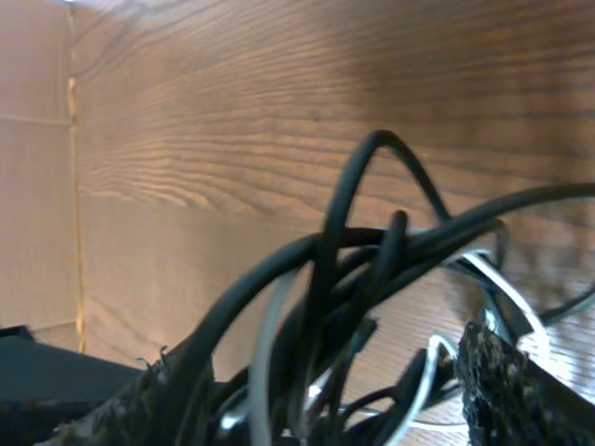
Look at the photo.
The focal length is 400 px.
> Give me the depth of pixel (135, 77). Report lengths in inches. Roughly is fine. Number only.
22
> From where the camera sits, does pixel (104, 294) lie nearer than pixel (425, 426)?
no
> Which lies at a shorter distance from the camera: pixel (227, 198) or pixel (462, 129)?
pixel (462, 129)
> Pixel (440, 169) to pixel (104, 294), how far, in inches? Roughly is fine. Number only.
26
